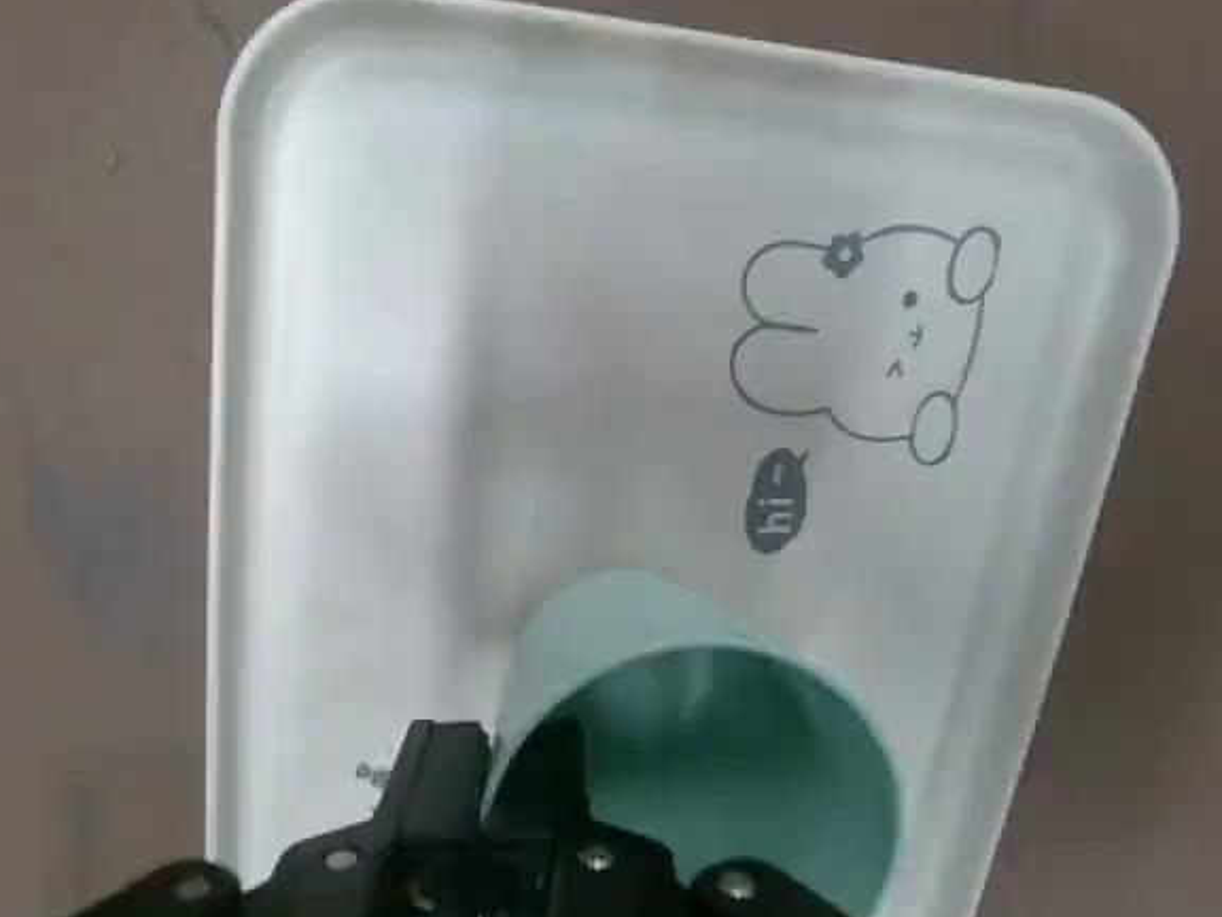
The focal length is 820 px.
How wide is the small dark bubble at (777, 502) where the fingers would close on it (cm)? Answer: 1.5 centimetres
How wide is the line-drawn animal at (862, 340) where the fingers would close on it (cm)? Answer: 6.3 centimetres
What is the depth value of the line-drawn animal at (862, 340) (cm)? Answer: 20.5 centimetres
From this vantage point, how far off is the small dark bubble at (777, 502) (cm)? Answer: 21.5 centimetres
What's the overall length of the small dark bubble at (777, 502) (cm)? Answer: 2.7 centimetres
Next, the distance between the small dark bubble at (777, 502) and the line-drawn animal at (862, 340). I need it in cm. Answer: 4.6 centimetres
